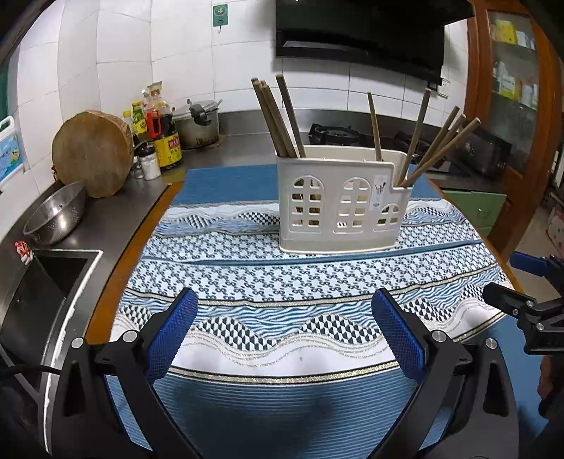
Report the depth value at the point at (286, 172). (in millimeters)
251
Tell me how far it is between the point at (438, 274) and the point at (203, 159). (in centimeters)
76.1
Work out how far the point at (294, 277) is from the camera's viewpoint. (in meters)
0.293
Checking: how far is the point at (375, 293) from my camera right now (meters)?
0.108
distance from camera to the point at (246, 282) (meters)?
0.283
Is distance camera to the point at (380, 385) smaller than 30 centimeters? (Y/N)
Y
